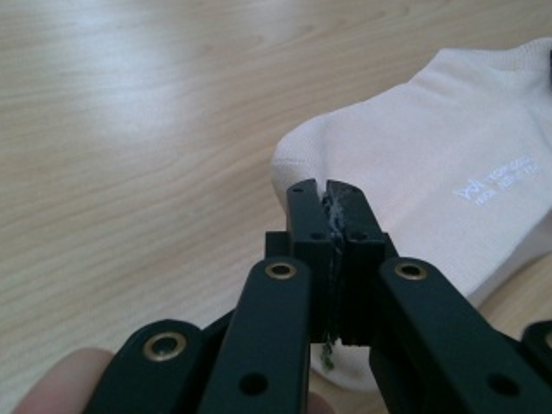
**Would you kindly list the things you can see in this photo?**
A pale sock, black gripper jaws, a wood-grain surface, part of a finger

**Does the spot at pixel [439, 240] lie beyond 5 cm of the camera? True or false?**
True.

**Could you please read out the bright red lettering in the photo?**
The lettering is actually white, and too blurry to read clearly

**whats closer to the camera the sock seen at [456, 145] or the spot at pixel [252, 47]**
sock seen at [456, 145]

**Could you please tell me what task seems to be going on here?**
Possibly picking up or handling a sock

